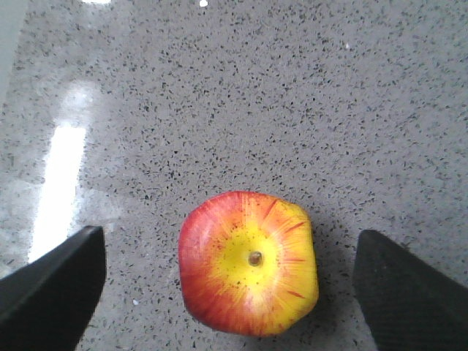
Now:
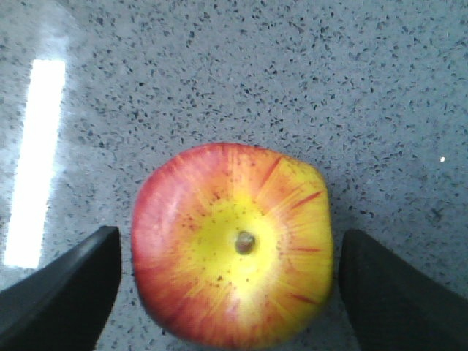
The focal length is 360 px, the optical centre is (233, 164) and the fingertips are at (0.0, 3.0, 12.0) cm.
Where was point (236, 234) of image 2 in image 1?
[249, 253]
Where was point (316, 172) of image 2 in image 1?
[302, 210]
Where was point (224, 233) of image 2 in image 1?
[240, 252]
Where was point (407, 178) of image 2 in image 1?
[380, 219]
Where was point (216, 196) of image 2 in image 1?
[234, 226]
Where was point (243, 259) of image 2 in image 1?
[254, 271]
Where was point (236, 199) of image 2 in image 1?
[248, 228]
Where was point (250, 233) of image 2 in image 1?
[258, 251]
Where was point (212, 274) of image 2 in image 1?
[233, 280]
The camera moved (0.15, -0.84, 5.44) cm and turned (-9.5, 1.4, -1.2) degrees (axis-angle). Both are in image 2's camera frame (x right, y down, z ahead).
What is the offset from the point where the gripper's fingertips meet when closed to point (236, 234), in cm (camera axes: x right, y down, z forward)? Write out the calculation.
Same point in image 1: (249, 253)
Lens distortion: small
Corrected for the turn = (249, 253) rotated by (9.5, -1.4, 1.2) degrees = (239, 192)
Shift in y = 192 - 234 = -42 px
Pixels from centre = 192 - 164 = 28 px
Depth = (focal length * move down - pixels from centre * move ahead) / shift = (360 * (-0.84) - 28 * 5.44) / (-42) = (-302.4 - 152.32) / (-42) = -454.72 / (-42) = 10.8 cm
Right of the camera = (x - centre x) * depth / focal length = (236 - 233) * 10.8 / 360 = 0.1 cm
Down from the camera = (y - centre y) * depth / focal length = (234 - 164) * 10.8 / 360 = 2.1 cm
Offset = (right, down, depth) - fingertips = (0.1, 2.1, 10.8) - (0.0, 3.0, 12.0) = (0.1, -0.9, -1.2) cm
Between the fingers? maybe
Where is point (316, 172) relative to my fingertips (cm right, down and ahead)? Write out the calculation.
Same point in image 1: (302, 210)
Lens distortion: small
Corrected for the turn = (302, 210) rotated by (9.5, -1.4, 1.2) degrees = (292, 151)
Shift in x = 292 - 316 = -24 px
Pixels from centre = 292 - 233 = 59 px
Depth = (focal length * move right - pixels from centre * move ahead) / shift = (360 * 0.15 - 59 * 5.44) / (-24) = (54 - 320.96) / (-24) = -266.96 / (-24) = 11.1 cm
Right of the camera = (x - centre x) * depth / focal length = (316 - 233) * 11.1 / 360 = 2.6 cm
Down from the camera = (y - centre y) * depth / focal length = (172 - 164) * 11.1 / 360 = 0.2 cm
Offset = (right, down, depth) - fingertips = (2.6, 0.2, 11.1) - (0.0, 3.0, 12.0) = (2.6, -2.8, -0.9) cm
Between the fingers? no
